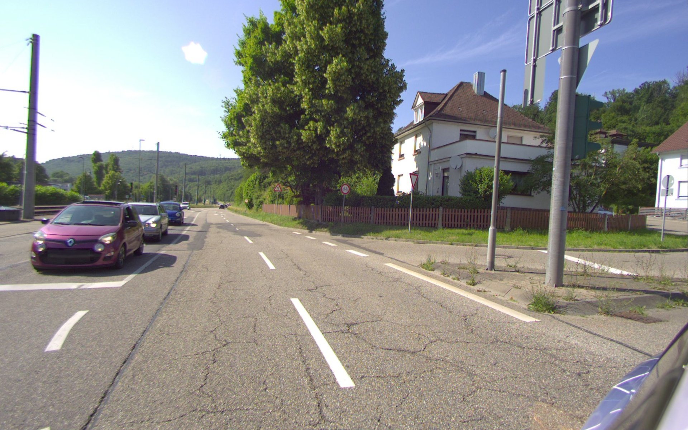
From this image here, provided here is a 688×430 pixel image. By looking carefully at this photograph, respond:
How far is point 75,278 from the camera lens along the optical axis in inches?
269

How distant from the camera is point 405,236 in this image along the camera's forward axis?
16247 millimetres

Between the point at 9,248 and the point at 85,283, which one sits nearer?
the point at 85,283

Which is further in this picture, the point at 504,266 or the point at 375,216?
the point at 375,216

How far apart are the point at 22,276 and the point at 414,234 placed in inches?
530

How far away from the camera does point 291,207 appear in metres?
28.7

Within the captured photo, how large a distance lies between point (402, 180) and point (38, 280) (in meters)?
28.8

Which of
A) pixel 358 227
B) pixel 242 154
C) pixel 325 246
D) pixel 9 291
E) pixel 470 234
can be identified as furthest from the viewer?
pixel 242 154

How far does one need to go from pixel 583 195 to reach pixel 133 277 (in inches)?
829

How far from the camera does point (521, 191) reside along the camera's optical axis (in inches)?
896

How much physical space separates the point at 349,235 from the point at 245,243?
5.77 meters

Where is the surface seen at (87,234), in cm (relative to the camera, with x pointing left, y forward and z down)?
(534, 754, 48)

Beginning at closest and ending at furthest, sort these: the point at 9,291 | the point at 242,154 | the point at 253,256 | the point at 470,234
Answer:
the point at 9,291 → the point at 253,256 → the point at 470,234 → the point at 242,154

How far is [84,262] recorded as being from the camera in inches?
293

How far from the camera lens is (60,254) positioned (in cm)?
721

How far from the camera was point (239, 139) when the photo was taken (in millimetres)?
22263

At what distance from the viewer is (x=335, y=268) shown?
28.0ft

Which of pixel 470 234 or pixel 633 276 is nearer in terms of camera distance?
pixel 633 276

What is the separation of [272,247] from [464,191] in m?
11.0

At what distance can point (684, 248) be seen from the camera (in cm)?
1402

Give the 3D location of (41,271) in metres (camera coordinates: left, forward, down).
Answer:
(6.25, 7.47, 1.22)

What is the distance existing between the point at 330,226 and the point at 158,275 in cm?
1314

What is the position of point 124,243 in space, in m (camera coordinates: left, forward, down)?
(5.11, 8.47, 0.75)
